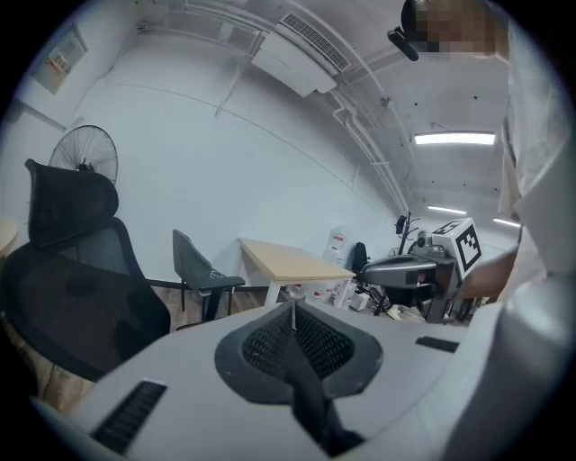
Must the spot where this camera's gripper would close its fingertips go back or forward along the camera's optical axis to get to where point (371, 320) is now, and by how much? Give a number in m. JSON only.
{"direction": "back", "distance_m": 0.042}

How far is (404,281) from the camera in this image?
0.148 m

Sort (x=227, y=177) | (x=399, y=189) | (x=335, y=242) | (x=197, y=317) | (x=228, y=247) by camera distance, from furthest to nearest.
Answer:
(x=399, y=189) > (x=335, y=242) > (x=228, y=247) > (x=227, y=177) > (x=197, y=317)

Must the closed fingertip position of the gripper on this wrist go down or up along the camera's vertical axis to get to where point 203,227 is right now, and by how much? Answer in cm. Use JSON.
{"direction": "up", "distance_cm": 10.4}

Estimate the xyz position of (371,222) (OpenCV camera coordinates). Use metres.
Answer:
(2.200, -0.247, 3.360)

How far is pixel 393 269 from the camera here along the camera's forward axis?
157 millimetres

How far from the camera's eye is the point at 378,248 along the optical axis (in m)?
4.048

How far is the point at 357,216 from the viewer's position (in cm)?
292.7

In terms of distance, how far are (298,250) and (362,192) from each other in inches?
86.49

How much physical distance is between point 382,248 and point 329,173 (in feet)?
12.432

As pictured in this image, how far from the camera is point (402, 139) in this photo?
7.376ft

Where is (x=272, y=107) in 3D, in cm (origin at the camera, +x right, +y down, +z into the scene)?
(-23.6, -165.6, 142.4)

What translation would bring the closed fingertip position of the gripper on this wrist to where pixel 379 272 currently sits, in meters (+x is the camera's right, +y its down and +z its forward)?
(0.118, 0.004, 0.057)

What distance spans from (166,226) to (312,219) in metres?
1.965

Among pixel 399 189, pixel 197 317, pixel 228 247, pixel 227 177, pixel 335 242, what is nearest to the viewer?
pixel 197 317

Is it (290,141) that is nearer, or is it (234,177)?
(234,177)

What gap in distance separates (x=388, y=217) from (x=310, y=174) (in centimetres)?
377.4

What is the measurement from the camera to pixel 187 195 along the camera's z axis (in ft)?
3.927

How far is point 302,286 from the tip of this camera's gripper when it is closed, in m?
2.245

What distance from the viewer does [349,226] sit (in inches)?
110.74

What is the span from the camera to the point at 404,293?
0.173m

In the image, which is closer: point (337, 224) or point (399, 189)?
point (337, 224)

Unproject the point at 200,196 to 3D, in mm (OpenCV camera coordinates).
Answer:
(-956, -376, 1271)

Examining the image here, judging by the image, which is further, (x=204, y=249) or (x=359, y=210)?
(x=359, y=210)

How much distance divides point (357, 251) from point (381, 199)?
1.926 meters

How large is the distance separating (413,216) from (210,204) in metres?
6.133

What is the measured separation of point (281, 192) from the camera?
1783mm
